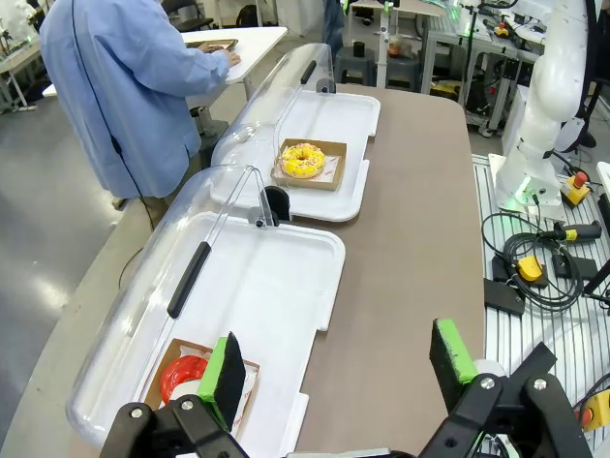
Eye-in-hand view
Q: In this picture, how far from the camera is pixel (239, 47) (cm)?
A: 130.7 centimetres
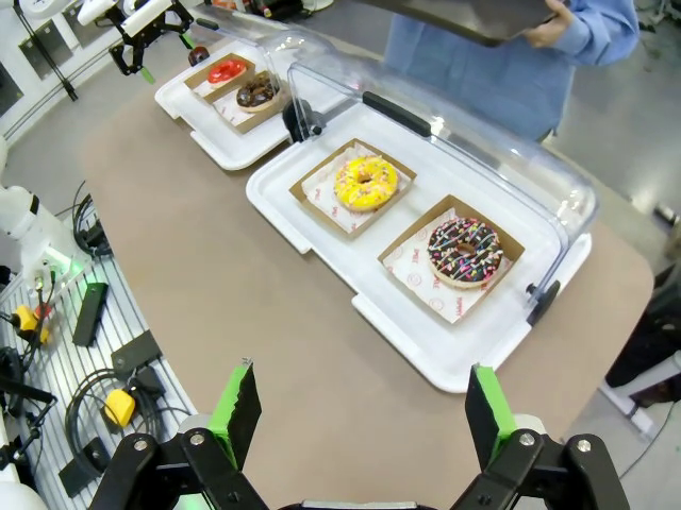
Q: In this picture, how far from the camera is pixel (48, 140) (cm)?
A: 264.5 centimetres
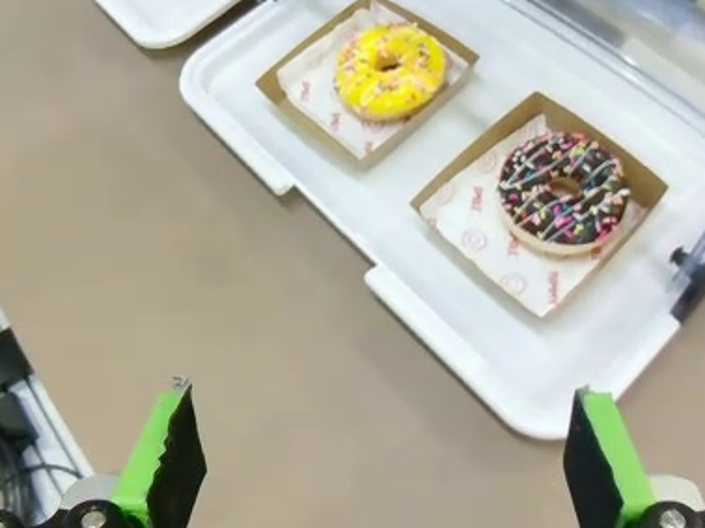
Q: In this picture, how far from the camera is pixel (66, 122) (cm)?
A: 61.7 centimetres
